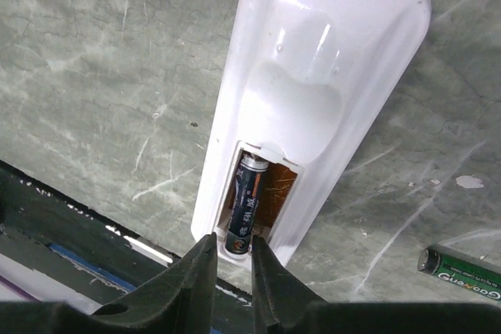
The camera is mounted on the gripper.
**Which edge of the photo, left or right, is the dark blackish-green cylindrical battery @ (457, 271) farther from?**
Left.

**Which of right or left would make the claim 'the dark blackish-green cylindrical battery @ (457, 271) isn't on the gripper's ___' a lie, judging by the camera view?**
Right.

